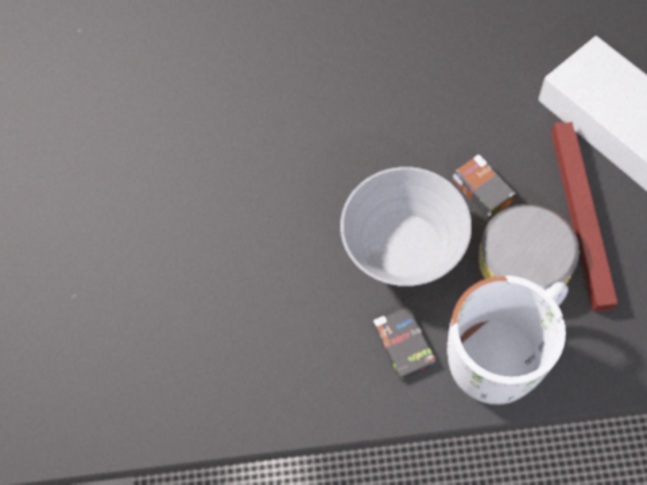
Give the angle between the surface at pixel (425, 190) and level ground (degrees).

63

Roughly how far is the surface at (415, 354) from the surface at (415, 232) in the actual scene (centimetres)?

12.1

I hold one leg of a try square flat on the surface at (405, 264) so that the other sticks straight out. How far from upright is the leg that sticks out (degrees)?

0

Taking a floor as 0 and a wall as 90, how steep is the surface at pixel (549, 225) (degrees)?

0

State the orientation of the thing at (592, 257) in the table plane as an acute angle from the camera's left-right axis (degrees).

85

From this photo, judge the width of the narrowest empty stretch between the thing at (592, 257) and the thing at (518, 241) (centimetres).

0.8

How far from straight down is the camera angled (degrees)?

24

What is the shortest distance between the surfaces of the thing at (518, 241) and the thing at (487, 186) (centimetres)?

0.9

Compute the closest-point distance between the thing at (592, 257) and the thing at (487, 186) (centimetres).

5.1

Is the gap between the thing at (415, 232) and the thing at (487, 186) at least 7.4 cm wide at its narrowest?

Nope

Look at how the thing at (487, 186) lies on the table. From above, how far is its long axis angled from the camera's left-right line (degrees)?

54

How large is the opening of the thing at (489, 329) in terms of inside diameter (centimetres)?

7.8

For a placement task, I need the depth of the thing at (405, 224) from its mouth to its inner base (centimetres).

4.7

